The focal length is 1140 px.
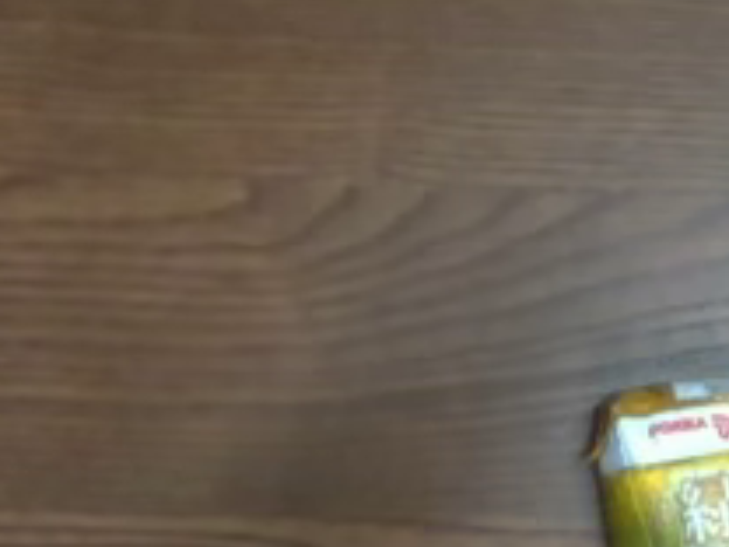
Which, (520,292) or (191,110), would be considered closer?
(520,292)

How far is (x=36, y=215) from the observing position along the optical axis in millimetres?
456

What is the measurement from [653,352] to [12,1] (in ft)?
0.896

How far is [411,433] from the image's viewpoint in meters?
0.417

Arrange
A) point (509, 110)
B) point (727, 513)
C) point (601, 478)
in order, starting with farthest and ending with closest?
1. point (509, 110)
2. point (601, 478)
3. point (727, 513)

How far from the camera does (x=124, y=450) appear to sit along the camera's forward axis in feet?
1.422

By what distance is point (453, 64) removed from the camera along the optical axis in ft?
1.446

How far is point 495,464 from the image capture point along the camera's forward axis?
41.0cm

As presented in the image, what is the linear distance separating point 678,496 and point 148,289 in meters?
0.207

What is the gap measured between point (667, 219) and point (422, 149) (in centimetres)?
9.5

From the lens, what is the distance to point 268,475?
0.423m

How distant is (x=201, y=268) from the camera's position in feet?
1.449

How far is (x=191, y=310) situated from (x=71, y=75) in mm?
100

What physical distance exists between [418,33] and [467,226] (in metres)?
0.078

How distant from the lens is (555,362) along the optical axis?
41.3cm

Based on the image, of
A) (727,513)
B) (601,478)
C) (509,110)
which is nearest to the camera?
(727,513)

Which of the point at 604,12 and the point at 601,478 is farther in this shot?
the point at 604,12

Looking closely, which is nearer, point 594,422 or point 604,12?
point 594,422

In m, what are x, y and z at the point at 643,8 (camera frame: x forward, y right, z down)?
(0.433, 0.107, -0.103)

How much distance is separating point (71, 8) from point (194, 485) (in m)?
0.185

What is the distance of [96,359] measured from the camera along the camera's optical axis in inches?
17.39

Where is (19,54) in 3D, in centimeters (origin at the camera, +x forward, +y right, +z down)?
(46.9, -12.2, -8.0)

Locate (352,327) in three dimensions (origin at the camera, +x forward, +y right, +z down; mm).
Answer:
(428, -2, 20)
